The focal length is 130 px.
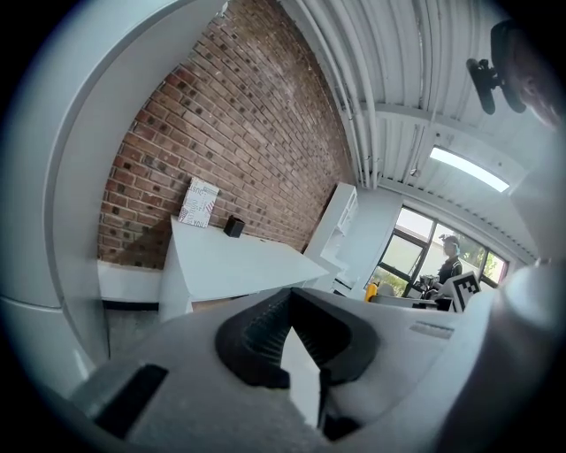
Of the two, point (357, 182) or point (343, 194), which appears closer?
point (343, 194)

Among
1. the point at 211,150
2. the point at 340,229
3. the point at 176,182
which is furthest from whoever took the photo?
the point at 340,229

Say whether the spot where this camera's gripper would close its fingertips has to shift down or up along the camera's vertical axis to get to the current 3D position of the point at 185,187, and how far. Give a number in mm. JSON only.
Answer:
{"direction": "up", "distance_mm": 263}

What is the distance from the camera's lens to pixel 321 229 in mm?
1952

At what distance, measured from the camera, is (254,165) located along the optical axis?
91.6cm

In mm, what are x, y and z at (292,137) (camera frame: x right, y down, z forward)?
(57, -758, 1050)

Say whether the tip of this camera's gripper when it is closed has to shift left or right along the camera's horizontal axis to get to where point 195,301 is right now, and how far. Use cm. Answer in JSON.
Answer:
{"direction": "left", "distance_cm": 29.7}

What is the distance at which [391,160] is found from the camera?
200.5 cm

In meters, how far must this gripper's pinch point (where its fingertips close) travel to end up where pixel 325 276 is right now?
1.844

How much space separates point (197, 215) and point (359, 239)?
295.6 cm

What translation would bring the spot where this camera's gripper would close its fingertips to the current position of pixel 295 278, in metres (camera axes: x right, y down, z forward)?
(0.052, 0.276, 0.659)

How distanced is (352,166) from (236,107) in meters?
2.382

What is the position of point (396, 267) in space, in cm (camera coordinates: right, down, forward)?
(252.4, 100.1, 244.1)

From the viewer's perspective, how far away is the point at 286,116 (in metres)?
0.913

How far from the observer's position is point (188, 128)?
1.711ft

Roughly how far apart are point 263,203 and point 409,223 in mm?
3313

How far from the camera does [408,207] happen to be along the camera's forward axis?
2.482 meters

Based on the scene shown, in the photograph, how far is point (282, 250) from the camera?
1.226 metres

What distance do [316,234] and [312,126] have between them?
1.424 metres

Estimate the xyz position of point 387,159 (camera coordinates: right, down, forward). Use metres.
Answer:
(1.957, -1.234, 2.045)

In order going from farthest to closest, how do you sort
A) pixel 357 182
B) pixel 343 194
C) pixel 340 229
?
pixel 357 182 > pixel 340 229 > pixel 343 194

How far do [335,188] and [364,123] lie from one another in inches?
44.48

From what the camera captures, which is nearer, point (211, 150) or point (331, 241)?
point (211, 150)

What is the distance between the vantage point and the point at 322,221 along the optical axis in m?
1.977

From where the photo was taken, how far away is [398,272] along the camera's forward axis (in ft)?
7.838

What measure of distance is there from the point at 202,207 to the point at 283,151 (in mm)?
778
